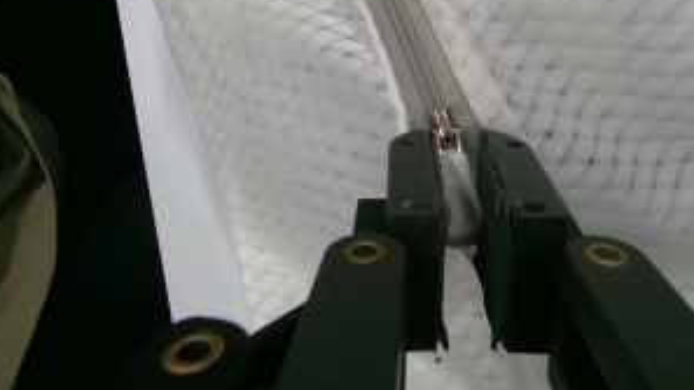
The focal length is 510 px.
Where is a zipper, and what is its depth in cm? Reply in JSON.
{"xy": [435, 103], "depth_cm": 11.6}
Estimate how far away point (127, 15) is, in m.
0.20
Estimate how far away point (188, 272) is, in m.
0.16
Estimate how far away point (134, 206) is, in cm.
29.9
